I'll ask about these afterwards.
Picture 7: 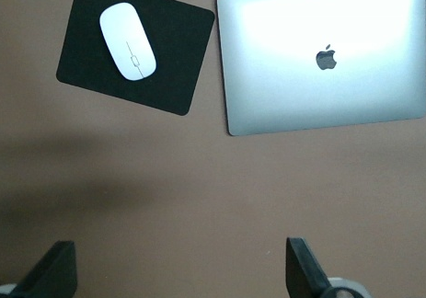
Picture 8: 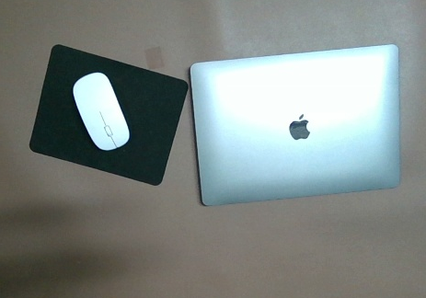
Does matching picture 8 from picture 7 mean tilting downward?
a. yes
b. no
b. no
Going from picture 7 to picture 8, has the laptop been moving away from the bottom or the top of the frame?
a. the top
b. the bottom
a. the top
